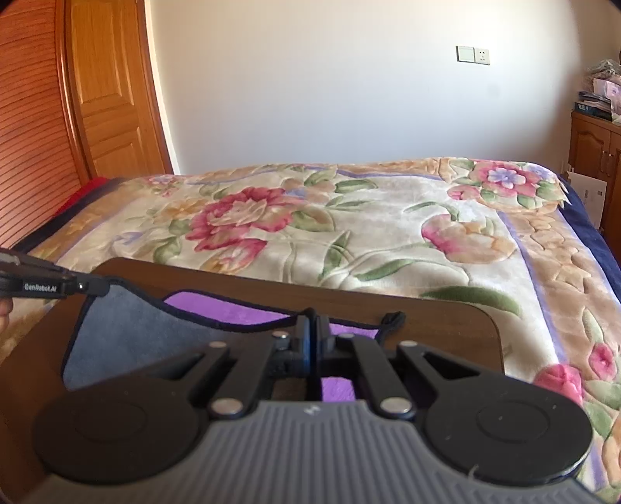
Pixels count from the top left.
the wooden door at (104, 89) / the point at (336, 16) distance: 53.1 in
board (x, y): (446, 325)
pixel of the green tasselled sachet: Not in this picture
